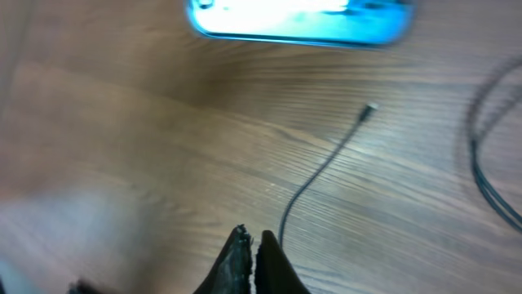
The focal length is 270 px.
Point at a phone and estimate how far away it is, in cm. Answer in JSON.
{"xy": [327, 23], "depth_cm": 37.7}
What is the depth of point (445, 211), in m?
0.302
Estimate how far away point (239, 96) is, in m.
0.412
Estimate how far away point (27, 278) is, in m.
0.535
